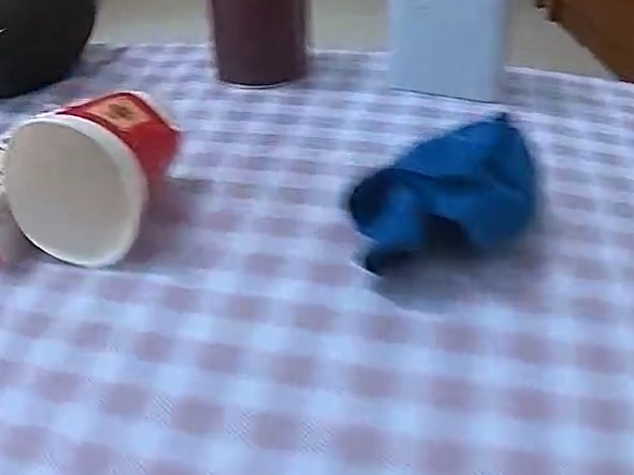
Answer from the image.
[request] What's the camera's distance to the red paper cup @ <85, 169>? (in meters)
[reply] ~0.270 m.
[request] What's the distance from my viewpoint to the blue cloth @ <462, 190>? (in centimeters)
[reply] ~25.6 cm.
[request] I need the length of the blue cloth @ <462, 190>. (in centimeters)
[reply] ~8.4 cm.
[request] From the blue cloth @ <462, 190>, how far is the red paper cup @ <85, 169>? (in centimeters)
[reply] ~15.9 cm.
